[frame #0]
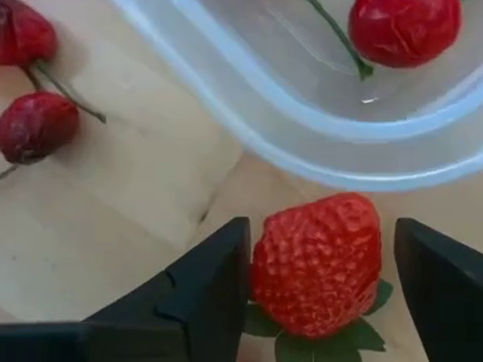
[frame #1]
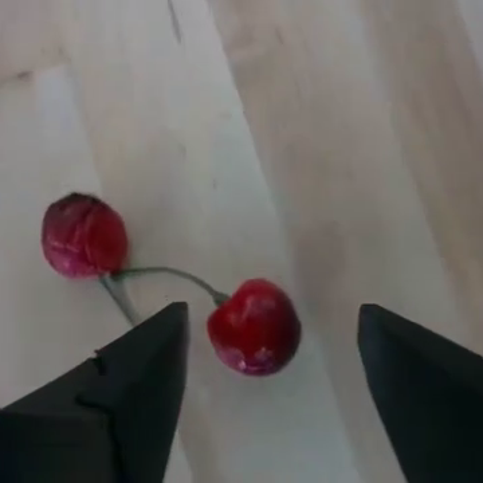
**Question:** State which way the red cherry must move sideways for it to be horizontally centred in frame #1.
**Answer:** right

